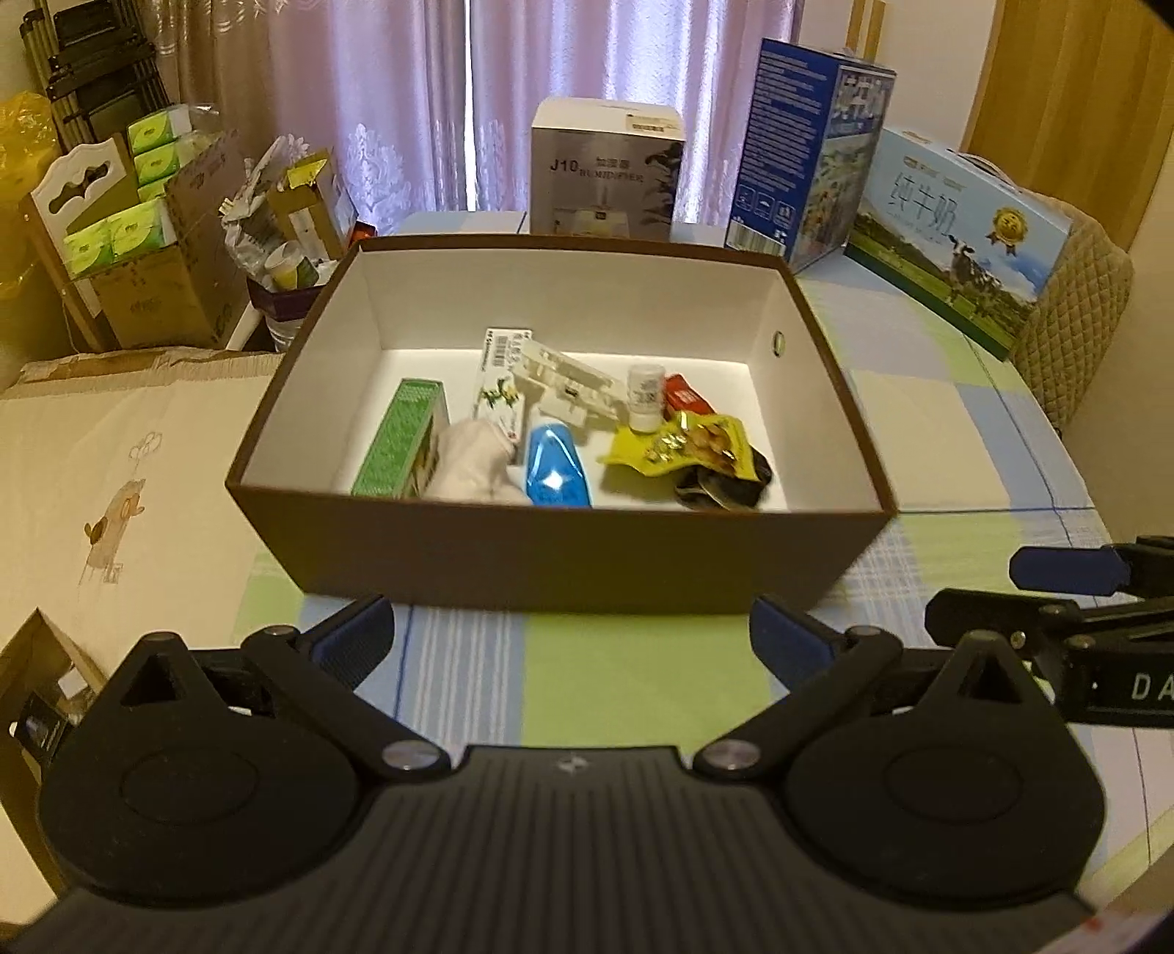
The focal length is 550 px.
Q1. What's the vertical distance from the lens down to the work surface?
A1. 12.3 in

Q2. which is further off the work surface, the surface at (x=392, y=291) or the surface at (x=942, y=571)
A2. the surface at (x=392, y=291)

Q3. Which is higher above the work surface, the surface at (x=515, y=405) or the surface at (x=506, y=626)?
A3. the surface at (x=515, y=405)

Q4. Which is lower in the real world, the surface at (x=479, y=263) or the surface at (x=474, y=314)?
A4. the surface at (x=474, y=314)

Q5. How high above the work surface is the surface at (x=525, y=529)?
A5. 3.9 in

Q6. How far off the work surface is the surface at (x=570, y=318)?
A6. 1.6 in

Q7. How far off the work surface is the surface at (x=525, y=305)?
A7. 2.1 in

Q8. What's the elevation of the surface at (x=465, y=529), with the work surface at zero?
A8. 3.8 in

